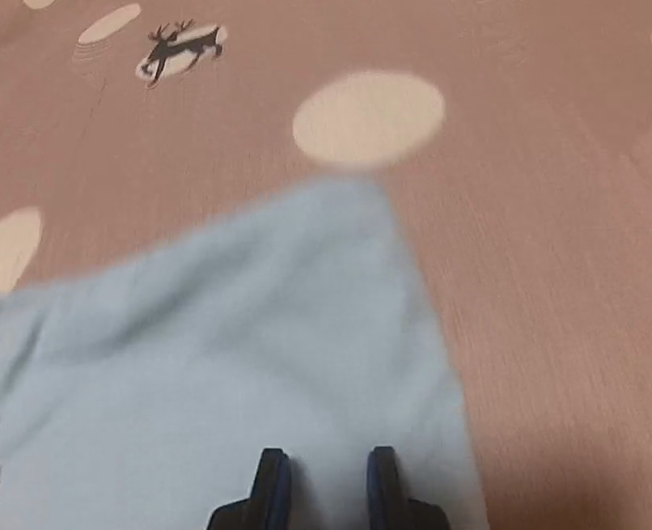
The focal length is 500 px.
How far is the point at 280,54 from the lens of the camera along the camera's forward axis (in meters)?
0.276

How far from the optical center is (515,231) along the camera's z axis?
6.16 inches

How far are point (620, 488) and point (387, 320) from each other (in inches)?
3.17

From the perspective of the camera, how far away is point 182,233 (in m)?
0.192

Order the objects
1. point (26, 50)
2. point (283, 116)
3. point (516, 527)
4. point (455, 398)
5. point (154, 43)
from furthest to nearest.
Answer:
point (26, 50) → point (154, 43) → point (283, 116) → point (455, 398) → point (516, 527)

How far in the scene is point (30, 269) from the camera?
0.205 metres

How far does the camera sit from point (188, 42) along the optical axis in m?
0.328

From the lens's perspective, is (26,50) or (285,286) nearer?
(285,286)

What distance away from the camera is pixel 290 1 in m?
0.333

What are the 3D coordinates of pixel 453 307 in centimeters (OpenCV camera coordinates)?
(3.8, 1.2, 14.3)

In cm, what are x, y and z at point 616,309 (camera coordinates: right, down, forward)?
(8.7, 1.1, 13.1)

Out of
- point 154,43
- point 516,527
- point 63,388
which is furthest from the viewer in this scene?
point 154,43

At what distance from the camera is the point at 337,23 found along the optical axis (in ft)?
0.945

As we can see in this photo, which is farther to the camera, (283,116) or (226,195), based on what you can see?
(283,116)

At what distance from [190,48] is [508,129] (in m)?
0.233

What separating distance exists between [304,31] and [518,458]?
27.2 centimetres

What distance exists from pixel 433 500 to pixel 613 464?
0.049 m

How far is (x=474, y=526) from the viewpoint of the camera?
0.327 ft

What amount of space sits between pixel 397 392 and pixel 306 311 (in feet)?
0.120

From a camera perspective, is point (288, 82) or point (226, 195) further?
point (288, 82)

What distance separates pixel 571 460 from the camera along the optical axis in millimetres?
107

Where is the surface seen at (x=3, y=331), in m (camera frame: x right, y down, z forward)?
(-0.124, 0.021, 0.160)

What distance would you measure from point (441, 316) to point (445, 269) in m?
0.018
